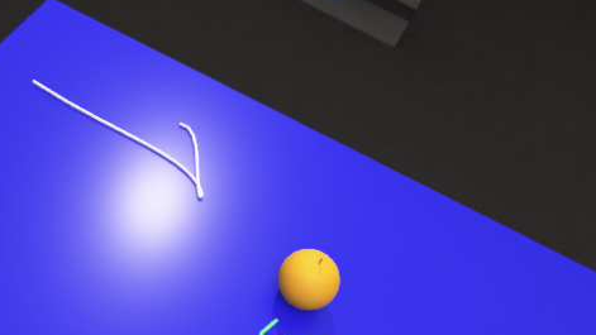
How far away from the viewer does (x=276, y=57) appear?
2.774m

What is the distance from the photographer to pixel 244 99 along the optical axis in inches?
47.69

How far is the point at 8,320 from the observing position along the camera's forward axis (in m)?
0.848

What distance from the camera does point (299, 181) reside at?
1138 millimetres

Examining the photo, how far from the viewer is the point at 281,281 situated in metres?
0.969

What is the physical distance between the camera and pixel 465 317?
1.078m
